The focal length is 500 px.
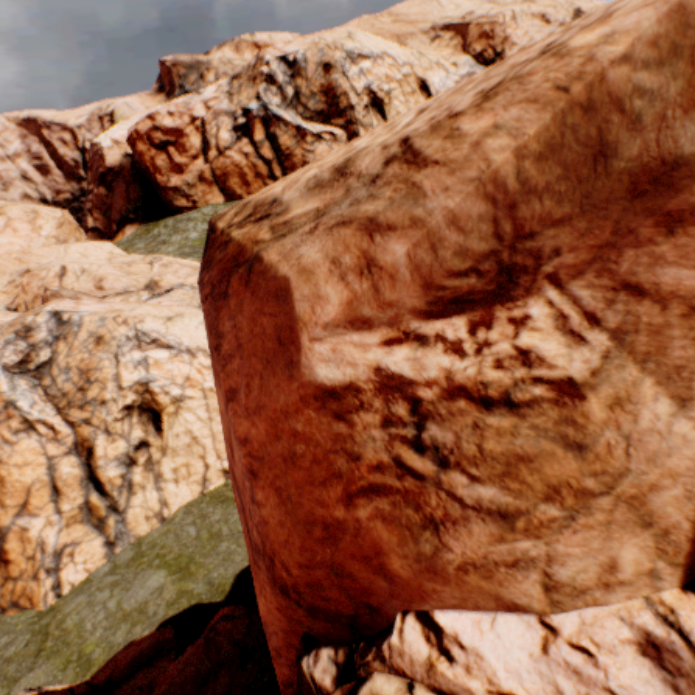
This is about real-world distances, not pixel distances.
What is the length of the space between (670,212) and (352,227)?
1.34 m

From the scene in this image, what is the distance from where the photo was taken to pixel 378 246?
2.34 m

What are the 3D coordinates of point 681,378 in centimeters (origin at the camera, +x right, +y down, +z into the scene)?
(142, 13, 233)

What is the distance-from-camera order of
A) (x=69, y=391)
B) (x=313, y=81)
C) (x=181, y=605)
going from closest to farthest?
(x=181, y=605) → (x=69, y=391) → (x=313, y=81)

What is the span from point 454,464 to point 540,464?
0.37m

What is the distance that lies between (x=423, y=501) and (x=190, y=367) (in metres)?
16.0

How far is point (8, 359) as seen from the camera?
15669 millimetres

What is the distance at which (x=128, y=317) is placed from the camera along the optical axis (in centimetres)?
1715

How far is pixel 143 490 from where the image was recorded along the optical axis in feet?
51.4

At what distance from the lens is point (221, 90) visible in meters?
54.2

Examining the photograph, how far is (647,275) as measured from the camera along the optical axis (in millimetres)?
2311

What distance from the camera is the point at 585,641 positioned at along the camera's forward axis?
2303mm

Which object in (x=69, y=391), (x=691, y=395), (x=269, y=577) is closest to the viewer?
(x=691, y=395)

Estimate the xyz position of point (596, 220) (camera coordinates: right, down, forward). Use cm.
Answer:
(105, -55, 227)

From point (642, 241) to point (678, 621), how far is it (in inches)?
63.1

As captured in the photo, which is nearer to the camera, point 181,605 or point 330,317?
point 330,317

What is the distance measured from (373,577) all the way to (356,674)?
1.67 feet

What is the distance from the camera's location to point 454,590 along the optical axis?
2.43 meters

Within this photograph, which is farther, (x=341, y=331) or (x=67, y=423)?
(x=67, y=423)

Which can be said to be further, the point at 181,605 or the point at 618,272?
the point at 181,605

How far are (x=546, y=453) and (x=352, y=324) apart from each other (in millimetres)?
1052

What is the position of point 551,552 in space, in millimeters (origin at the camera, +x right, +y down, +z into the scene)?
(904, 928, 2369)

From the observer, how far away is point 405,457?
2.40 metres
